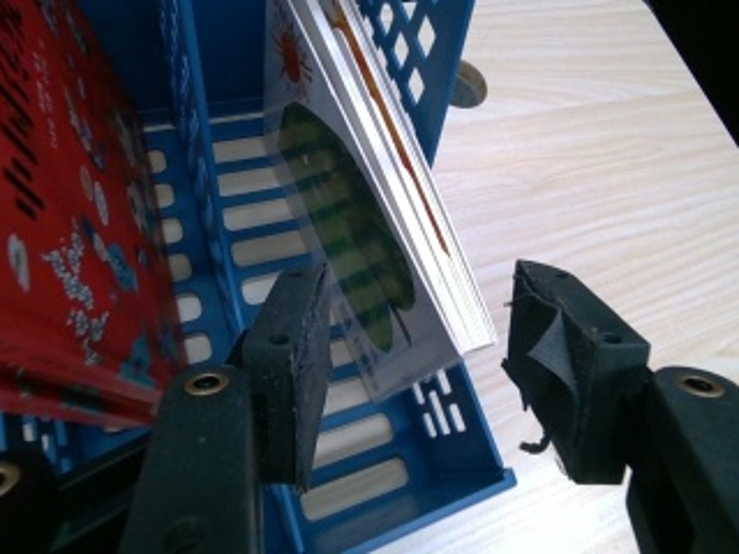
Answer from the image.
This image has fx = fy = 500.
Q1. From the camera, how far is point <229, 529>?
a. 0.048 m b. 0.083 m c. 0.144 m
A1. a

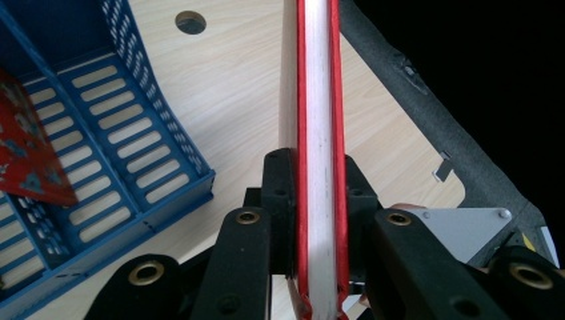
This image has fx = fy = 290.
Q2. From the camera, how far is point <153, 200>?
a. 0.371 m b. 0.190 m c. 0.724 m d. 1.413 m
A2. a

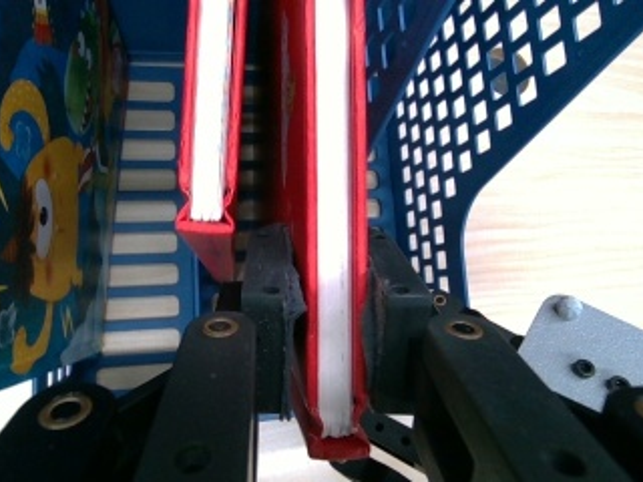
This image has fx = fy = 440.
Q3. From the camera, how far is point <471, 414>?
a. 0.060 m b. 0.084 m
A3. a

